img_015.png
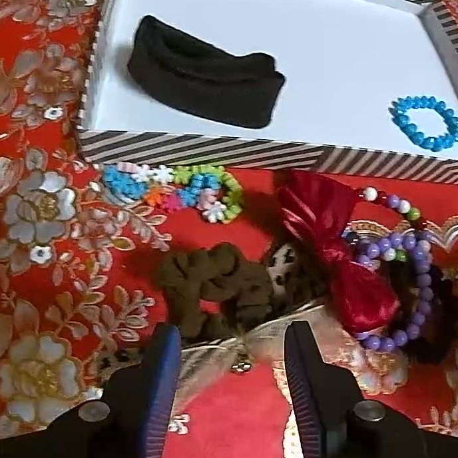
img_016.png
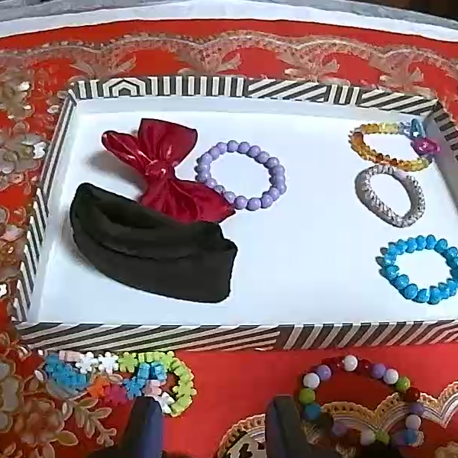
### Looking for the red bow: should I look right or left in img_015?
right

